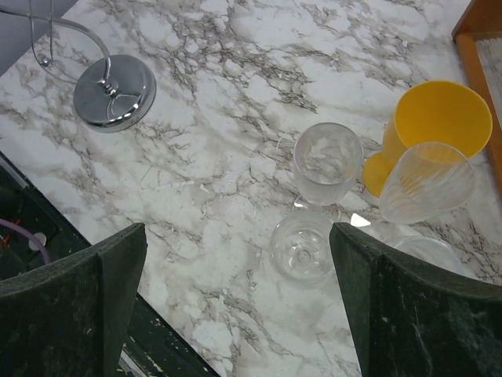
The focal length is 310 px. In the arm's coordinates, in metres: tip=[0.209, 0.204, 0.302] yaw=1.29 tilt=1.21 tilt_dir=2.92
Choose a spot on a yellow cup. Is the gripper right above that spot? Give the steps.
Yellow cup: at (443, 111)
Going straight down, the gripper lands at: (276, 269)
Error right in the picture ≈ 0.178 m
Error up in the picture ≈ 0.137 m
Picture right, in the arm's axes = (cos(yaw), sin(yaw)) = (cos(1.29), sin(1.29)) = (0.277, 0.961)
Picture up, in the arm's axes = (-sin(yaw), cos(yaw)) = (-0.961, 0.277)
Move = error right * picture right + error up * picture up = 0.178 * (0.277, 0.961) + 0.137 * (-0.961, 0.277) = (-0.082, 0.209) m
Goal = tip + move = (0.209, 0.204) + (-0.082, 0.209) = (0.127, 0.413) m
Length of the move = sqrt((-0.082)^2 + 0.209^2) = 0.225 m
Lined up (within 0.02 m)? 0.225 >= 0.02, so no
